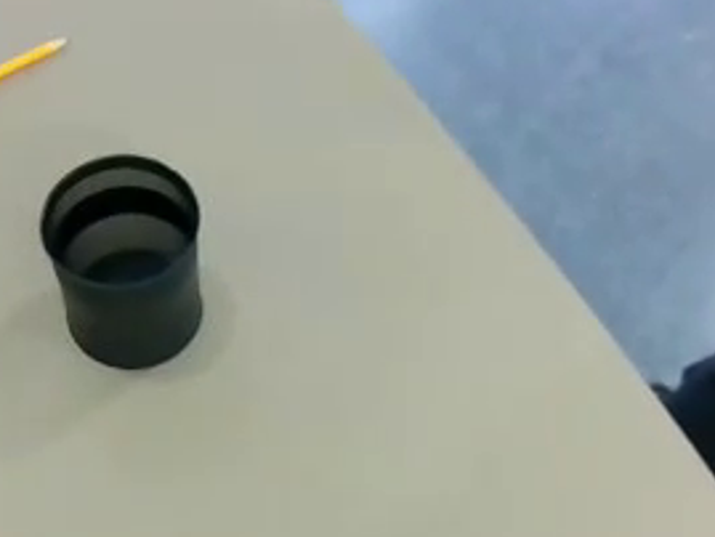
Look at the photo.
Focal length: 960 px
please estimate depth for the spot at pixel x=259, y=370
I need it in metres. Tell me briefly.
The depth is 0.56 m.
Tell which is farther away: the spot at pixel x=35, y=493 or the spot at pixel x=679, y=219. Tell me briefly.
It would be the spot at pixel x=679, y=219.
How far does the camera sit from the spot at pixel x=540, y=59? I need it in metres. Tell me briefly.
Looks like 2.04 m.
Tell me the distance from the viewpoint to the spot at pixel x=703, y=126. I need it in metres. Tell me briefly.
Depth: 2.00 m.
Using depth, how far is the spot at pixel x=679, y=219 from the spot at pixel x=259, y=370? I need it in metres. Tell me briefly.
approx 1.49 m
